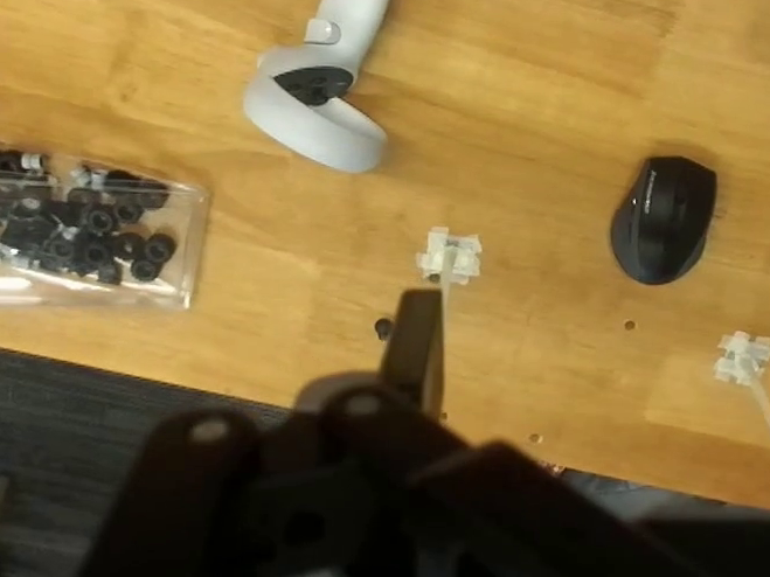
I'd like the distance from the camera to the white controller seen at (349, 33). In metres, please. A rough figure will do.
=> 0.54 metres.
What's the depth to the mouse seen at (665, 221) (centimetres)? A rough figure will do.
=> 61 centimetres.
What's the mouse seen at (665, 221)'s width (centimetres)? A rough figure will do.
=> 7 centimetres.
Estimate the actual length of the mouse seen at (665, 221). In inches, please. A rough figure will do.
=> 4 inches.
